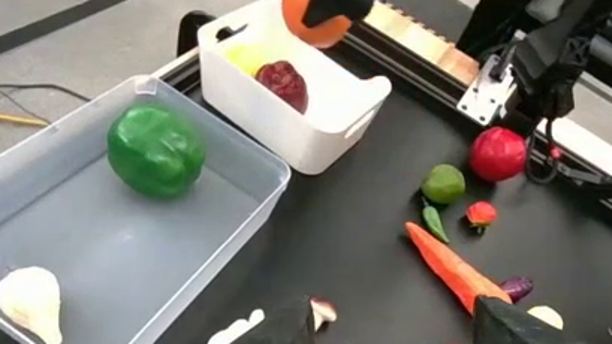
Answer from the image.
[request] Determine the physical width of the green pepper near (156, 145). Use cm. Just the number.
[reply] 8.5
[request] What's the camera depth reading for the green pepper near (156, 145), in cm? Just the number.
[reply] 43.4
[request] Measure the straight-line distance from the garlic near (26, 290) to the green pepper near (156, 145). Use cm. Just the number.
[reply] 15.8
